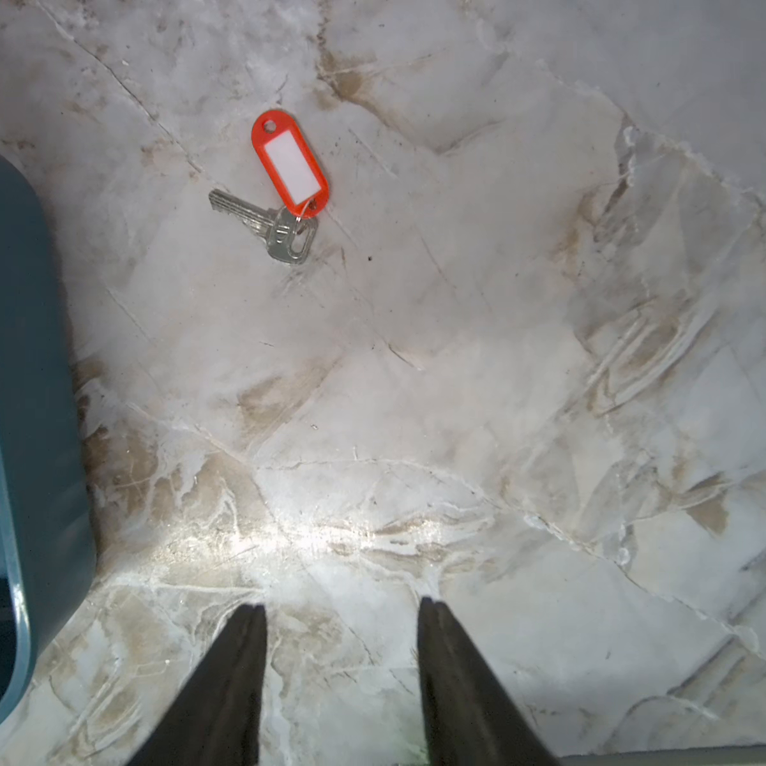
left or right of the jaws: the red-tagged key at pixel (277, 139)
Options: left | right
left
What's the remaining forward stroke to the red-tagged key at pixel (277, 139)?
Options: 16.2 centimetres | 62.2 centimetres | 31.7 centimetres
16.2 centimetres
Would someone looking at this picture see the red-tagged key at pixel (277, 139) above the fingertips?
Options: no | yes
yes
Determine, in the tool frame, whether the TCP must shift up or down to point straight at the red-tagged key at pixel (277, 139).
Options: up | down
up
